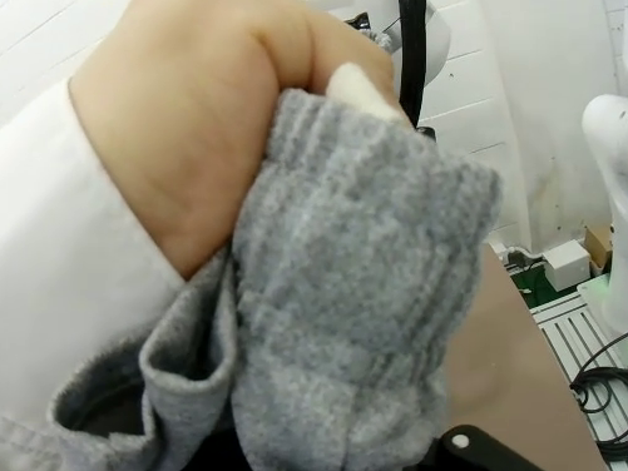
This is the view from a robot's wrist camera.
I'm trying to figure out if the spot at (463,6) or the spot at (565,197) is closer to the camera. Which? The spot at (463,6)
Along the viewing direction, how far away is the spot at (530,159), in cm? Roughly is fine. Approx. 167 cm
Please report the distance between the lens and the spot at (478,408). Measure in cm. Roughly is fine. Approx. 53 cm
Do you think the spot at (540,397) or the spot at (518,341) is closer to the camera? The spot at (540,397)
Work out how far the spot at (616,167) is from the camera's viewpoint. Measure in cm. Roughly is fine. Approx. 56 cm
What is the Euclidean distance between the spot at (565,197) and the spot at (540,397), in cm? Roughly is fine. Approx. 151 cm
Determine the distance from the spot at (518,341) to the spot at (478,408). Measure in cm. Roughly is fine. Approx. 13 cm
